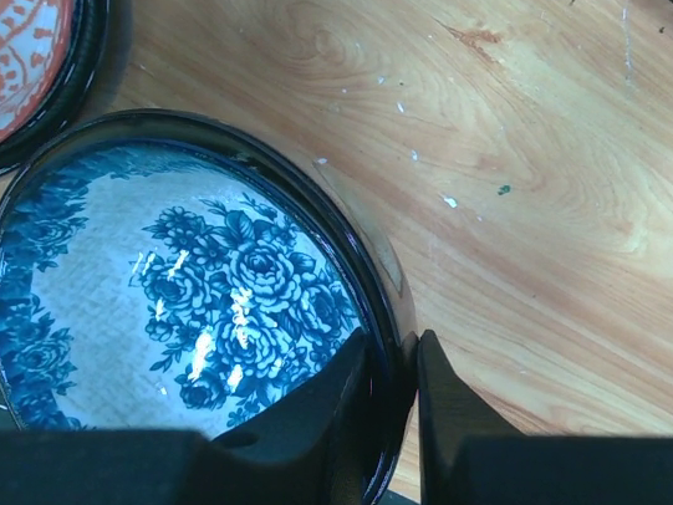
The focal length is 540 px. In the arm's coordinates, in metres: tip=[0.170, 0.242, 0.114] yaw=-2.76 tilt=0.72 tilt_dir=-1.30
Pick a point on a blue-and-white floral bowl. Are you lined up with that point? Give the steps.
Blue-and-white floral bowl: pixel (189, 273)
Spot straight below the gripper: (395, 339)
Offset right in the image ≈ -0.066 m
Offset up in the image ≈ 0.013 m
Image right, in the arm's axes = (cos(yaw), sin(yaw)) = (cos(-2.76), sin(-2.76)) = (-0.928, -0.372)
Image up, in the arm's axes = (-sin(yaw), cos(yaw)) = (0.372, -0.928)
Move = offset right × image right + offset up × image up = -0.066 × (-0.928, -0.372) + 0.013 × (0.372, -0.928) = (0.066, 0.012) m
New position = tip + move = (0.170, 0.242) + (0.066, 0.012) = (0.236, 0.254) m
Distance to move = √(0.066² + 0.012²) = 0.067 m
Lined up (within 0.02 m)? 0.067 ≥ 0.02, so no
